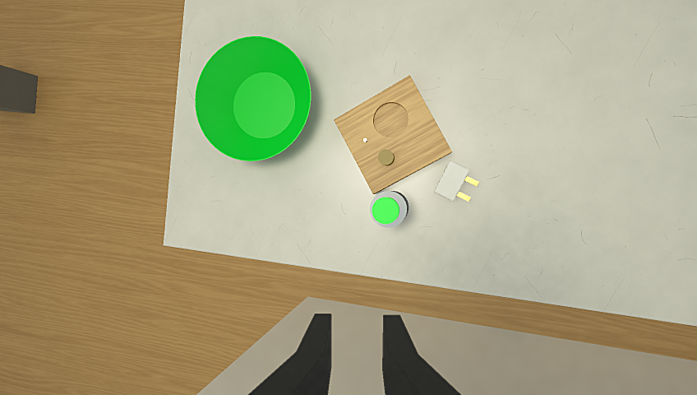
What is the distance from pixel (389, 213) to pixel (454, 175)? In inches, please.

5 inches

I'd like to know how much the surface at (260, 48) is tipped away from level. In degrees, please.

51 deg

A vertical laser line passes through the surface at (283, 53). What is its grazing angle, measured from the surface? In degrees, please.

39 deg

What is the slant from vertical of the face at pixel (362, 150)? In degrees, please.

90 deg

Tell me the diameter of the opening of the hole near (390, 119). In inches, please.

2 inches

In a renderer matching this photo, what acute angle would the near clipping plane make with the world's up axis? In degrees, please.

79 deg

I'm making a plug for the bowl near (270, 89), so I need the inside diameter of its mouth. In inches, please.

6 inches

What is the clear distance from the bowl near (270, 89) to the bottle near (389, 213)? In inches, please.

5 inches

